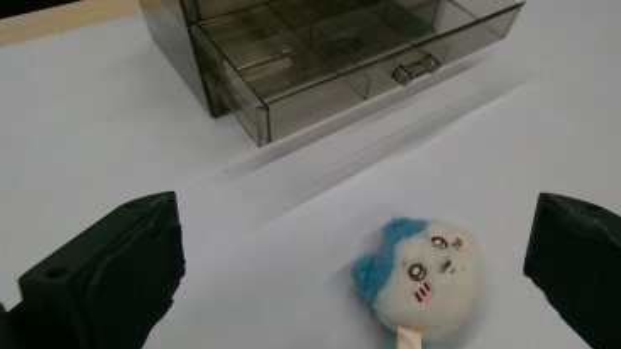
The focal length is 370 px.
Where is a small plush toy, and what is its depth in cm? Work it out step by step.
Location: (415, 278)
Opposite edges: (357, 259), (447, 331)
Apparent size = √((447 - 357)² + (331 - 259)²) = 115 px
Real size ≈ 5.3 cm
Depth = focal length × real size / apparent size = 370 × 5.3 / 115 = 17.1 cm
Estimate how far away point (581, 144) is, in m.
0.274
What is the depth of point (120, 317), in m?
0.069
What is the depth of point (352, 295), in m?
0.196
